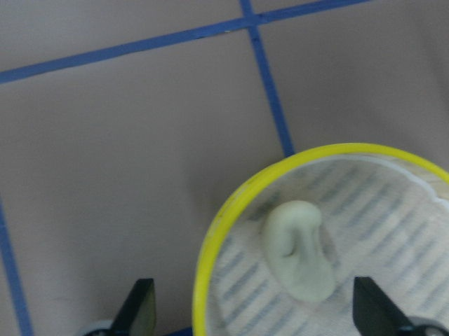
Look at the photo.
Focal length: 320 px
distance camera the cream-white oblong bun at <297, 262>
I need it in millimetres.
about 245 millimetres
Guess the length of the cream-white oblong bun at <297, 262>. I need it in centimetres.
about 7.6 centimetres
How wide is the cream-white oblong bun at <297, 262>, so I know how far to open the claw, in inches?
about 1.7 inches
